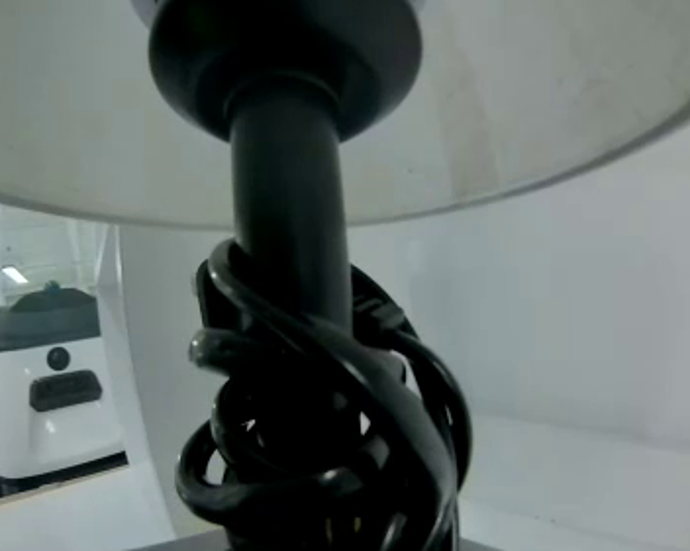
measured distance the spot at pixel (491, 328) to the spot at pixel (587, 287) (cm):
8.4
closer: the spot at pixel (491, 328) or the spot at pixel (591, 273):
spot at pixel (591, 273)
depth to the spot at pixel (575, 185) (cm):
20.2
nearer item, the spot at pixel (587, 287) vs the spot at pixel (471, 353):
spot at pixel (587, 287)
